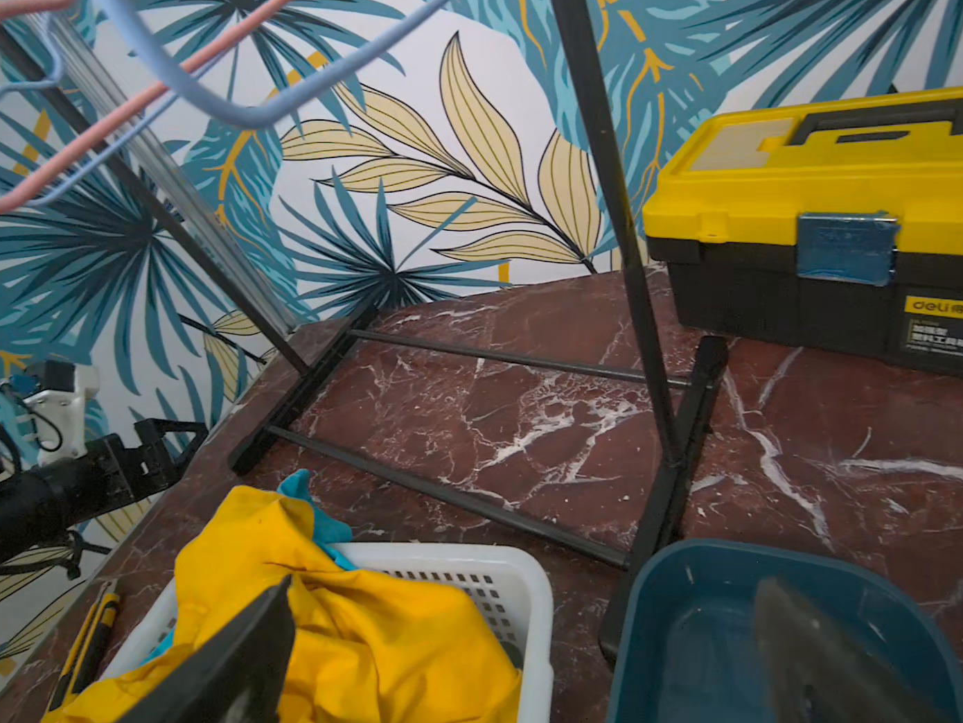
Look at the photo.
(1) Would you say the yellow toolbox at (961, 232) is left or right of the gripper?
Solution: Right.
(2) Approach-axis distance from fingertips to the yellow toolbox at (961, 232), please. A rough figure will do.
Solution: 10 inches.
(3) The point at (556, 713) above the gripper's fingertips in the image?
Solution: No.
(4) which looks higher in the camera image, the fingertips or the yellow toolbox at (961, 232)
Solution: The yellow toolbox at (961, 232).
